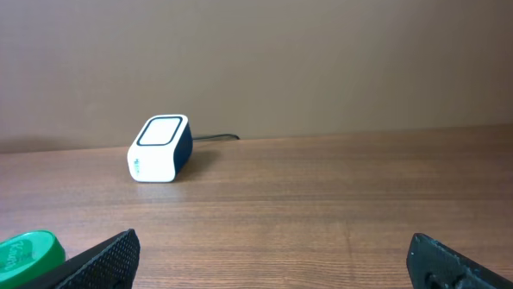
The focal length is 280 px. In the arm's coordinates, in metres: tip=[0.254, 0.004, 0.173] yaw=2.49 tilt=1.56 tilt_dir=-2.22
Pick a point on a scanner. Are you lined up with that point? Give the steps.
Scanner: at (159, 148)
Where the gripper would land if lowered vertically: below the image
Offset right in the image ≈ -0.213 m
Offset up in the image ≈ 0.367 m
Image right, in the arm's axes = (cos(yaw), sin(yaw)) = (cos(2.49), sin(2.49)) = (-0.795, 0.606)
Image up, in the arm's axes = (-sin(yaw), cos(yaw)) = (-0.606, -0.795)
Move = offset right × image right + offset up × image up = -0.213 × (-0.795, 0.606) + 0.367 × (-0.606, -0.795) = (-0.053, -0.421) m
Target = tip + move = (0.254, 0.004) + (-0.053, -0.421) = (0.201, -0.417) m
Length of the move = √((-0.053)² + (-0.421)²) = 0.424 m
Lined up (within 0.02 m)? 0.424 ≥ 0.02, so no
